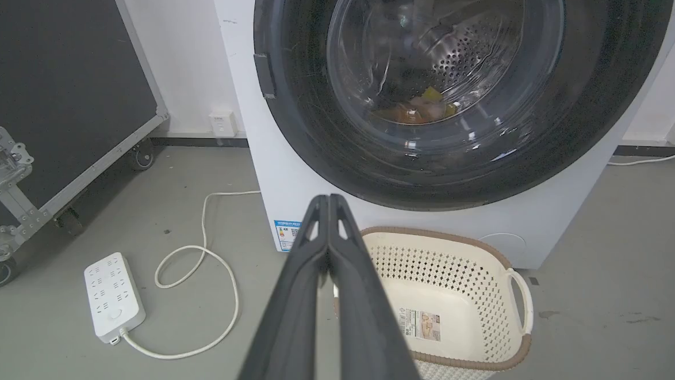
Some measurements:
depth at the black wheeled case at pixel column 53, row 88: 68.6 cm
the spot at pixel column 107, row 107 camera range: 86.3 cm
the spot at pixel column 160, row 324 distance from lens: 61.7 cm
